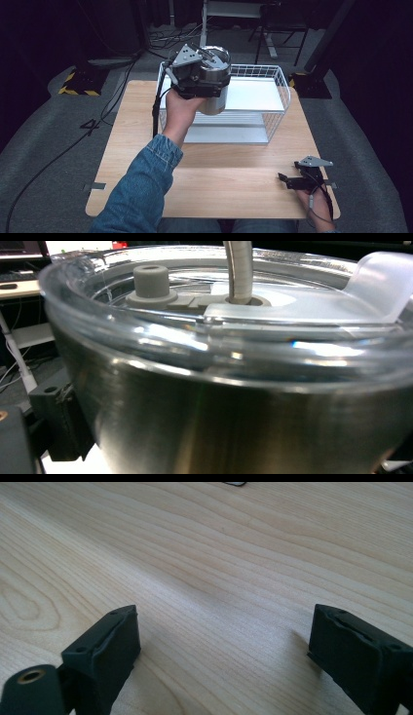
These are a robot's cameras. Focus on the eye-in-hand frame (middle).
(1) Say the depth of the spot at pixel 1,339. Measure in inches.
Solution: Relative to the camera, the spot at pixel 1,339 sits at a depth of 62.6 inches.
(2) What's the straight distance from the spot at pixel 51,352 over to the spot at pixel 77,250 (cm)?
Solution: From the spot at pixel 51,352 to the spot at pixel 77,250 it is 94.6 centimeters.
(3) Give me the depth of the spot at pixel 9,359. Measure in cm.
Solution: In camera coordinates, the spot at pixel 9,359 has a depth of 167.9 centimeters.
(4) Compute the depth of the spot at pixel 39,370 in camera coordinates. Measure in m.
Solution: The estimated depth of the spot at pixel 39,370 from the camera is 1.752 meters.
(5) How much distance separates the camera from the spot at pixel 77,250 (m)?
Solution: The spot at pixel 77,250 is at a depth of 1.487 meters.
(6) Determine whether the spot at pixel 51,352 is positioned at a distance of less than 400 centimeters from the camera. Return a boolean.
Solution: true
